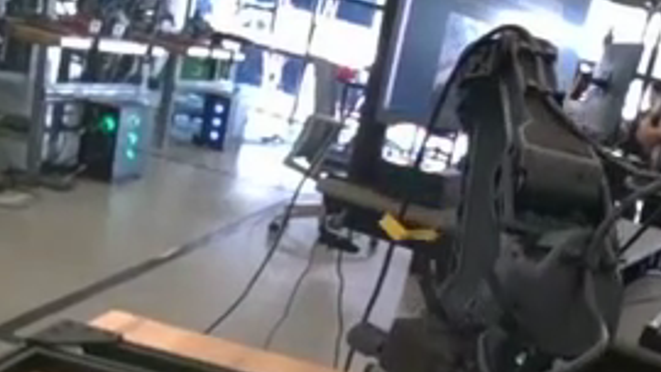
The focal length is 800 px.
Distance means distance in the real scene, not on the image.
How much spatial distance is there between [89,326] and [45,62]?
173.18 inches

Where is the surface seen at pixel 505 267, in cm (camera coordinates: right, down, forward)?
(11.0, 5.1, 48.9)

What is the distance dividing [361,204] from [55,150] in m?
4.294

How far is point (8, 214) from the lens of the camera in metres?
4.268

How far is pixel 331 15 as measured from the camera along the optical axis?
5554 millimetres

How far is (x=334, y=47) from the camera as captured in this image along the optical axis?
5.540m

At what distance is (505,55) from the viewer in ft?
2.109

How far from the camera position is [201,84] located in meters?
5.837

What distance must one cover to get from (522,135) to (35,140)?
466.6 centimetres

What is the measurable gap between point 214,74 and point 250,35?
42.0cm

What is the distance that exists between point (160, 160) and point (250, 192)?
88.1 cm

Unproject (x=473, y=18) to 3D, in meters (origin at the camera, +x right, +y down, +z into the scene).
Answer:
(0.225, -0.259, 1.245)

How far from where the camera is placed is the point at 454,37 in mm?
1224

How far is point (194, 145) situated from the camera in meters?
6.033

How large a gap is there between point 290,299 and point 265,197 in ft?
6.146

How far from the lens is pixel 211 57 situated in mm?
5850

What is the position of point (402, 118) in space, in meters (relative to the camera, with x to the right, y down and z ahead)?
(0.108, -0.097, 1.172)

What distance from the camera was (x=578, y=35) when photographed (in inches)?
61.56
